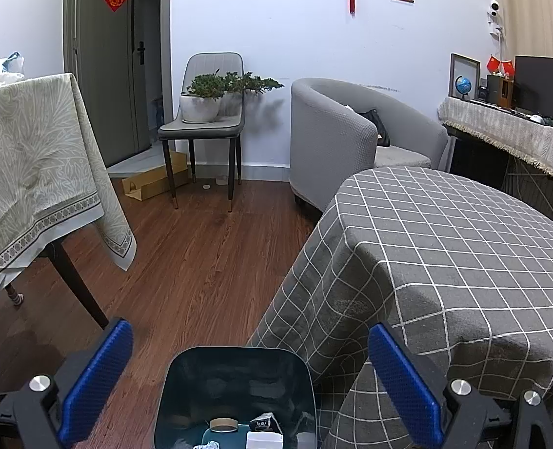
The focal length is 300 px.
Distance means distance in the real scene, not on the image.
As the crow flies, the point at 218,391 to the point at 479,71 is 2.24 m.
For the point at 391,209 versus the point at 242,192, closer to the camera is the point at 391,209.
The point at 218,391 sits 0.52 m from the camera.
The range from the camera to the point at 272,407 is 0.55 m.
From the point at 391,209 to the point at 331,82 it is 1.39 m.
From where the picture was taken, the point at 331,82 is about 1.53 m away.
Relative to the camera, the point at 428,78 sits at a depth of 1.57 m.
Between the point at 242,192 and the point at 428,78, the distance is 1.41 m.
